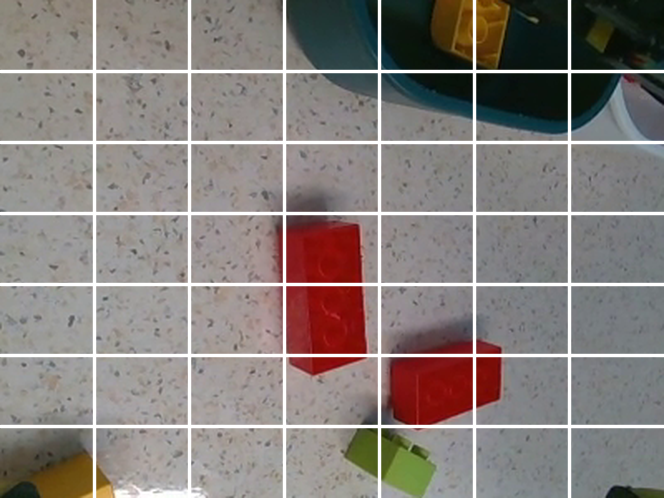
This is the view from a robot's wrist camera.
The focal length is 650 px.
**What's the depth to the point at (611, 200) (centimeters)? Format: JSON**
{"answer_cm": 44.4}

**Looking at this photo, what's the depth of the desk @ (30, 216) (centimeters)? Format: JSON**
{"answer_cm": 22.9}

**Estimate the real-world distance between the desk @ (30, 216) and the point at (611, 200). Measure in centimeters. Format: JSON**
{"answer_cm": 36.8}

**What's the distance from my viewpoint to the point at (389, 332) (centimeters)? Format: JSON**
{"answer_cm": 33.9}

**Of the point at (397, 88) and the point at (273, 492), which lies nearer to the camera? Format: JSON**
{"answer": "point at (397, 88)"}

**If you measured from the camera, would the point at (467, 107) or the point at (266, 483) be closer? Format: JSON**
{"answer": "point at (467, 107)"}

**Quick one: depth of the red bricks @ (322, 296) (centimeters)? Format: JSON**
{"answer_cm": 28.2}

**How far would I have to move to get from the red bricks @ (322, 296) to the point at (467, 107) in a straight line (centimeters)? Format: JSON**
{"answer_cm": 9.8}

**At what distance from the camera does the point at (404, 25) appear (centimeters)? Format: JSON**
{"answer_cm": 31.2}

